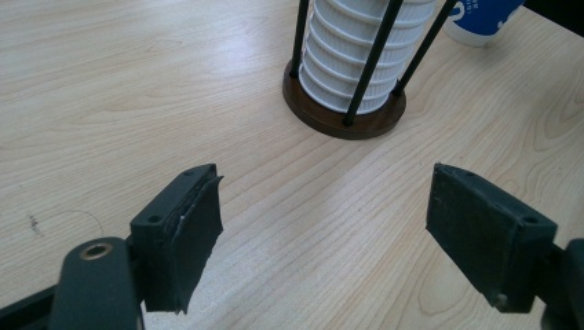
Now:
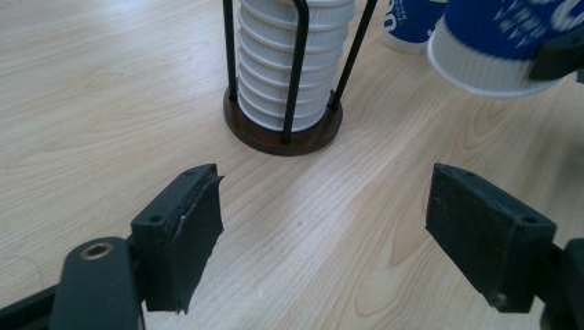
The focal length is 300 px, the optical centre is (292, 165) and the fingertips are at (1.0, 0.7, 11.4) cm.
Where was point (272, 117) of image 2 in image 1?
[337, 96]
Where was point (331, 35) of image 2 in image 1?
[420, 9]
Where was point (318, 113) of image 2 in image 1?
[383, 98]
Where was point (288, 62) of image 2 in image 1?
[369, 37]
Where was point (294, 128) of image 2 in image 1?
[358, 110]
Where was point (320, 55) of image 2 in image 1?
[403, 32]
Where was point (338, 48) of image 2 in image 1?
[422, 26]
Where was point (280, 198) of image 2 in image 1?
[340, 181]
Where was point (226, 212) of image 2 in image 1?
[282, 191]
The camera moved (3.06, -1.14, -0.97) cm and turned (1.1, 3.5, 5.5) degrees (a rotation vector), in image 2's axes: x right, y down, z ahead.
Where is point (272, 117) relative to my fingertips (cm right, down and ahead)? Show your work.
In image 1: (337, 96)
Lens distortion: small
Without the rotation = (337, 96) rotated by (-1.1, -3.5, -5.5) degrees = (312, 99)
Parallax in x = 312 - 272 = 40 px
Pixels from centre = 312 - 292 = 20 px
Depth = (focal length * move right - pixels from centre * move ahead) / parallax = (300 * 3.06 - 20 * (-0.97)) / 40 = (918 - (-19.4)) / 40 = 937.4 / 40 = 23.4 cm
Right of the camera = (x - centre x) * depth / focal length = (272 - 292) * 23.4 / 300 = -1.6 cm
Down from the camera = (y - centre y) * depth / focal length = (117 - 165) * 23.4 / 300 = -3.7 cm
Offset = (right, down, depth) - fingertips = (-1.6, -3.7, 23.4) - (1.0, 0.7, 11.4) = (-2.6, -4.4, 12.0) cm
Would closing now pinch that exact spot? no
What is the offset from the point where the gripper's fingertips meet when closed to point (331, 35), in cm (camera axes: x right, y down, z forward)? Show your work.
In image 1: (420, 9)
Lens distortion: small
Without the rotation = (420, 9) rotated by (-1.1, -3.5, -5.5) degrees = (383, 9)
Parallax in x = 383 - 331 = 52 px
Pixels from centre = 383 - 292 = 91 px
Depth = (focal length * move right - pixels from centre * move ahead) / parallax = (300 * 3.06 - 91 * (-0.97)) / 52 = (918 - (-88.27)) / 52 = 1006.27 / 52 = 19.4 cm
Right of the camera = (x - centre x) * depth / focal length = (331 - 292) * 19.4 / 300 = 2.5 cm
Down from the camera = (y - centre y) * depth / focal length = (35 - 165) * 19.4 / 300 = -8.4 cm
Offset = (right, down, depth) - fingertips = (2.5, -8.4, 19.4) - (1.0, 0.7, 11.4) = (1.5, -9.1, 8.0) cm
Would closing now pinch that exact spot? no
